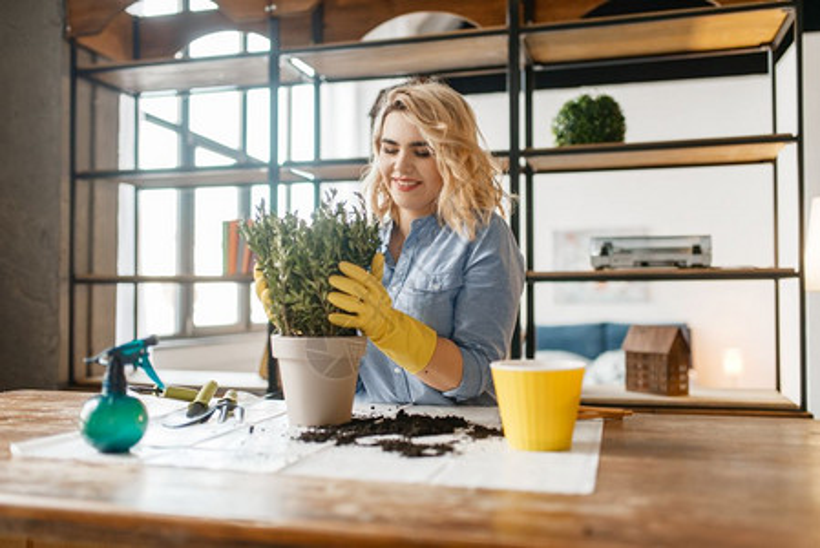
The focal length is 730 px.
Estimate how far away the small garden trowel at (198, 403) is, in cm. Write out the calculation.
Edge pixels: (164, 426), (216, 382)
Actual size ≈ 10.3 cm
Size in pixels = √((216 - 164)² + (426 - 382)²) = 68 px
Depth = focal length × actual size / size in pixels = 730 × 10.3 / 68 = 110.6 cm
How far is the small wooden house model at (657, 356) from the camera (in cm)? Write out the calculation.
Edge pixels: (657, 325), (658, 395)
Actual size ≈ 23.1 cm
Size in pixels = √((658 - 657)² + (395 - 325)²) = 70 px
Depth = focal length × actual size / size in pixels = 730 × 23.1 / 70 = 240.9 cm
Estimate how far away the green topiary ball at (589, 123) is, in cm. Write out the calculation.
Edge pixels: (551, 122), (626, 122)
Actual size ≈ 25.2 cm
Size in pixels = 626 - 551 = 75 px
Depth = focal length × actual size / size in pixels = 730 × 25.2 / 75 = 245.3 cm
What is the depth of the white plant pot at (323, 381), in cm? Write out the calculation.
Edge pixels: (271, 345), (365, 345)
Actual size ≈ 13.1 cm
Size in pixels = 365 - 271 = 94 px
Depth = focal length × actual size / size in pixels = 730 × 13.1 / 94 = 101.7 cm
